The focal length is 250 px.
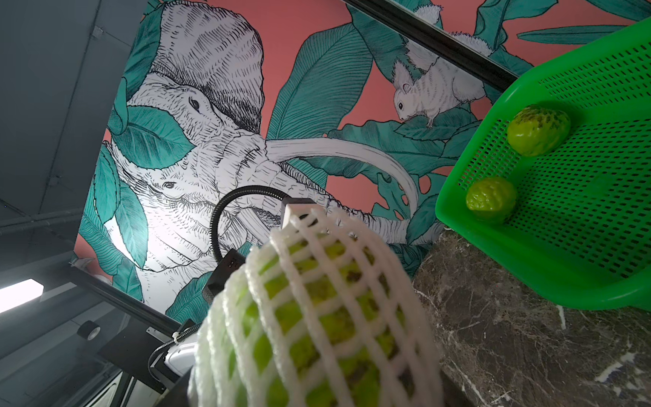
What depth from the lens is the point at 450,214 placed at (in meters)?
0.455

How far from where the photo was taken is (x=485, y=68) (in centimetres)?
64.1

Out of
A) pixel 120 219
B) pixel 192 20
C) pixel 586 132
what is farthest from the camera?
pixel 120 219

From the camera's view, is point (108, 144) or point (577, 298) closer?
point (577, 298)

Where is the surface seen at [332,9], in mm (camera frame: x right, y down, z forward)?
(15, -442, 645)

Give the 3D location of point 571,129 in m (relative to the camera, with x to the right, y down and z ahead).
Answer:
(0.379, -0.105, 0.415)

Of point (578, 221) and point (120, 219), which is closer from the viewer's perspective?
point (578, 221)

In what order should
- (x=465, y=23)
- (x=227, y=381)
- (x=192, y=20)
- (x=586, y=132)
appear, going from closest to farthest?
(x=227, y=381) → (x=586, y=132) → (x=465, y=23) → (x=192, y=20)

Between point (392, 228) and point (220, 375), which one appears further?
point (392, 228)

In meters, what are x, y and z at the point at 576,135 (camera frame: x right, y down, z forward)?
(0.376, -0.093, 0.403)

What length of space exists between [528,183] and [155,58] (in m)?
0.864

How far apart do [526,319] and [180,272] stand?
81.3 cm

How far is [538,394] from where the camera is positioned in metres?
0.285

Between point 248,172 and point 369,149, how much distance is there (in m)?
0.332

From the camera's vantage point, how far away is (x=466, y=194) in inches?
19.68

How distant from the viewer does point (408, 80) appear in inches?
26.08

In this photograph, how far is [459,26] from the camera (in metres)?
0.586

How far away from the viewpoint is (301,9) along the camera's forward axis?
25.35 inches

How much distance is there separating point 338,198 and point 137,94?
0.593 m

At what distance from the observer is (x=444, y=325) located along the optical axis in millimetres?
478

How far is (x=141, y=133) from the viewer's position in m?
0.670

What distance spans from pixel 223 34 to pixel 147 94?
0.249 meters

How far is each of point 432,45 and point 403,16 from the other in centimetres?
9.3
